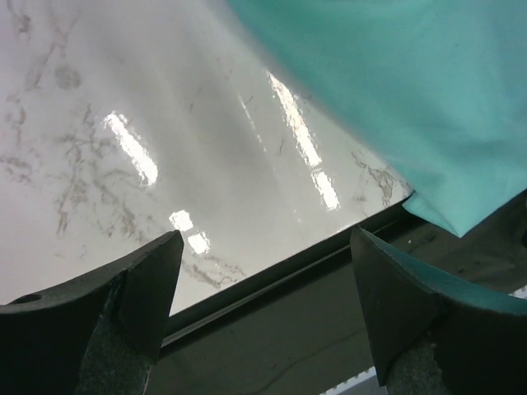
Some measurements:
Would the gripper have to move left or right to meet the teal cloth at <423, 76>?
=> right
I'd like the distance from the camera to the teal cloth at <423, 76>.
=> 21.0 cm
